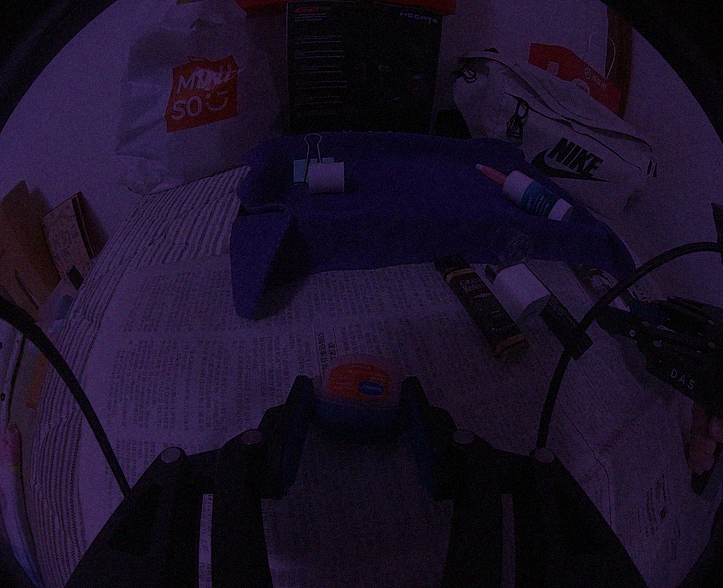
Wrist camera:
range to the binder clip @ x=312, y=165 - 22 centimetres.
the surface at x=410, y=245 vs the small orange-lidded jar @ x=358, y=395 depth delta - 6 centimetres.
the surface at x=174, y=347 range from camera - 13 centimetres.
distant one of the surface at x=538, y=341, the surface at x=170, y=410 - The surface at x=538, y=341.
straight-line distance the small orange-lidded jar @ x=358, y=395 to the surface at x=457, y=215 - 13 centimetres.
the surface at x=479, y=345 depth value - 14 centimetres.
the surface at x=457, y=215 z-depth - 16 centimetres.
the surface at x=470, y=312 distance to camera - 15 centimetres.
